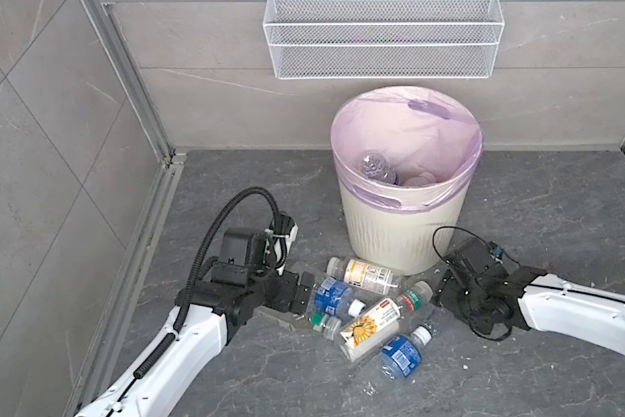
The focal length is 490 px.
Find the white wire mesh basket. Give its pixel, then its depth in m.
(431, 39), 0.898 m
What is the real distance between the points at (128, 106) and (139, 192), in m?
0.213
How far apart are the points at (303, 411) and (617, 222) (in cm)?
77.9
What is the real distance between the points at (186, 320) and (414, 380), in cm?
45.5
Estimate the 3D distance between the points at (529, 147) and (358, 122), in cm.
53.9
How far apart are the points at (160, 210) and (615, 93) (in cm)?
109.8
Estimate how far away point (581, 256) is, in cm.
103.8
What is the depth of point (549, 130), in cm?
122.2
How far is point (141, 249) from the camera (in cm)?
108.7
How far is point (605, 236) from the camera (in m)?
1.070
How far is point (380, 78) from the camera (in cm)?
109.6
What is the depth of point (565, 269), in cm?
102.3
